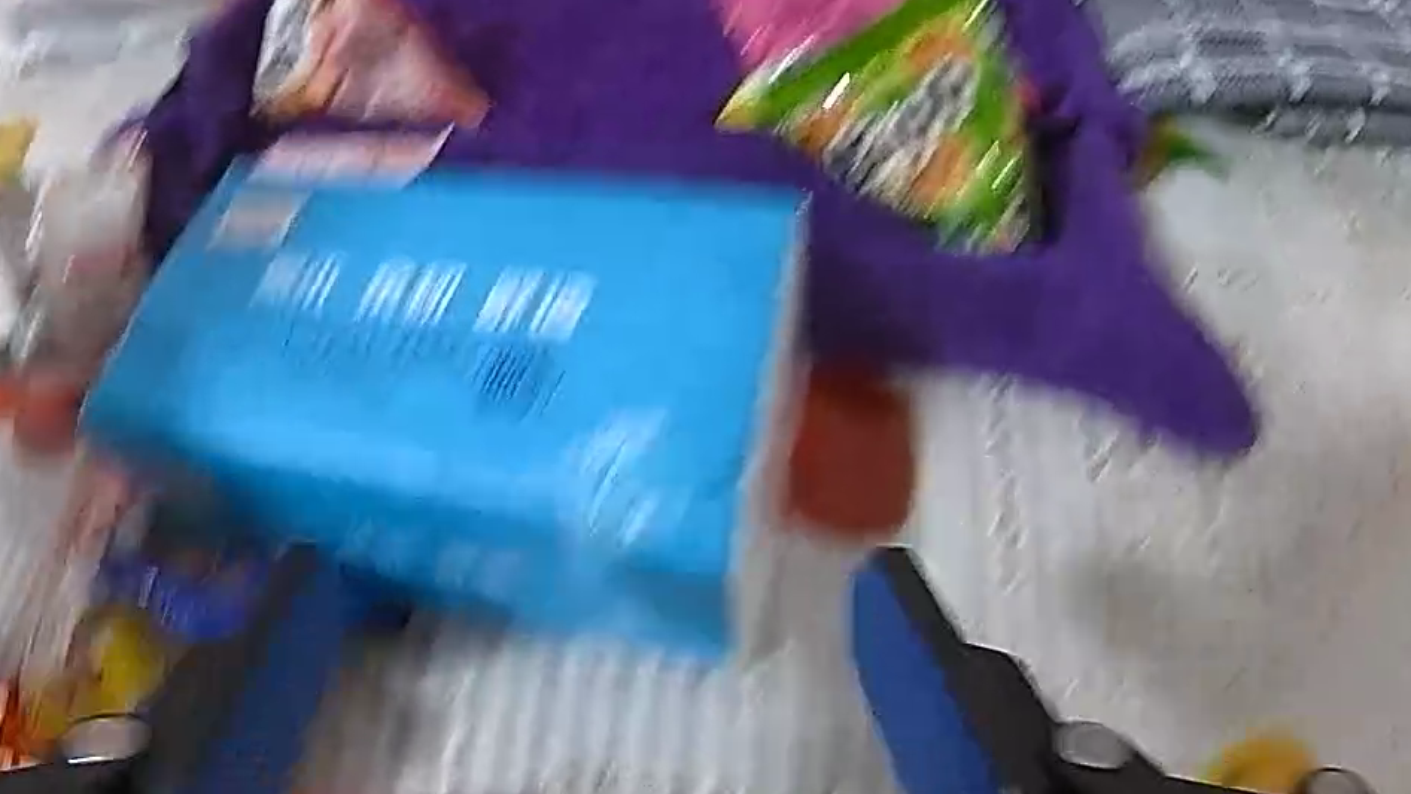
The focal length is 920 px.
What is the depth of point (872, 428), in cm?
22.3
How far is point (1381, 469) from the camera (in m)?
0.181
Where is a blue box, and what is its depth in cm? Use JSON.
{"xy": [507, 388], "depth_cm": 17.3}
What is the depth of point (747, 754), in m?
0.176
